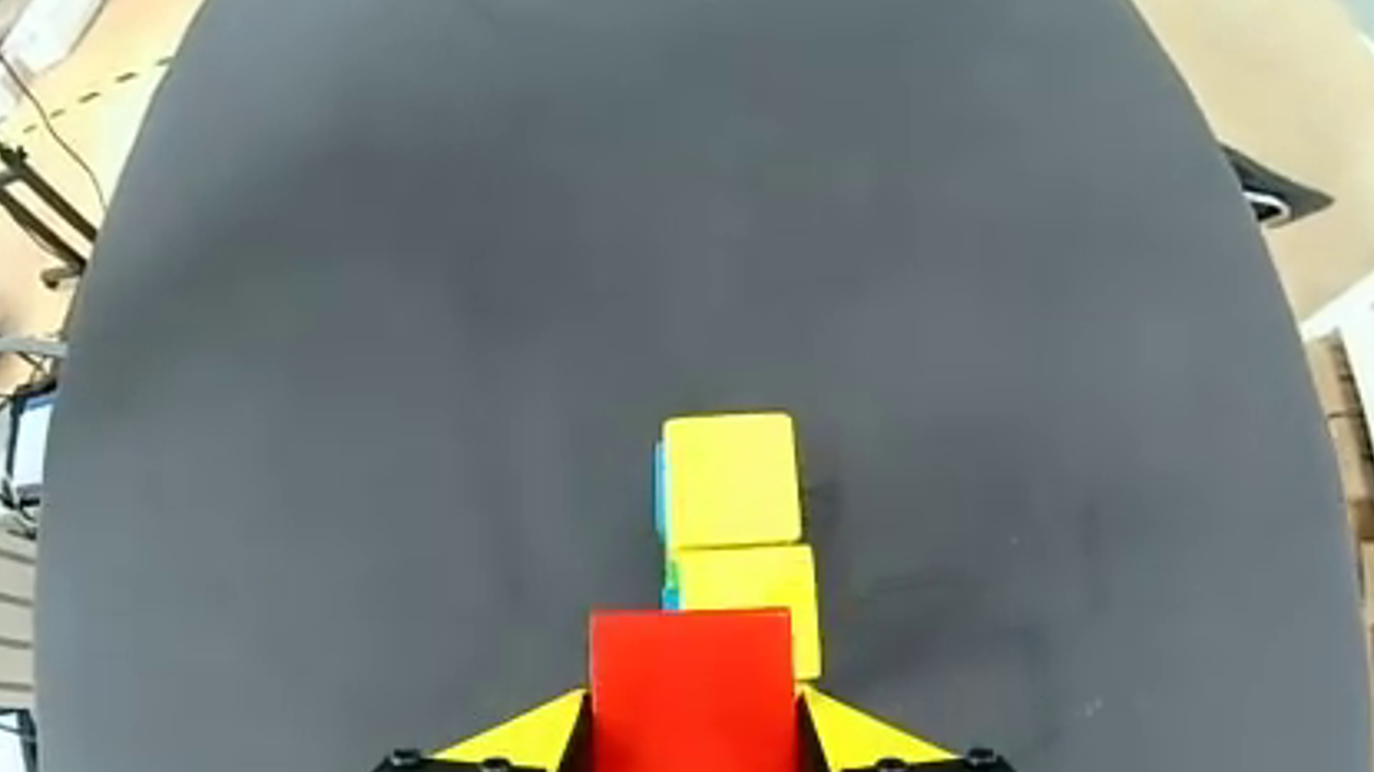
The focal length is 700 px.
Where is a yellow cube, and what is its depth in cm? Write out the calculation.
Position in the image: (733, 485)
Edge pixels: (663, 486), (795, 476)
Size in the image = sqrt((795 - 663)^2 + (486 - 476)^2) = 132 px
Actual size ≈ 3.0 cm
Depth = focal length * actual size / size in the image = 700 * 3.0 / 132 = 15.9 cm
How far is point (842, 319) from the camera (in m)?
0.27
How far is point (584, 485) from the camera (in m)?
0.25
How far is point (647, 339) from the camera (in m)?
0.27
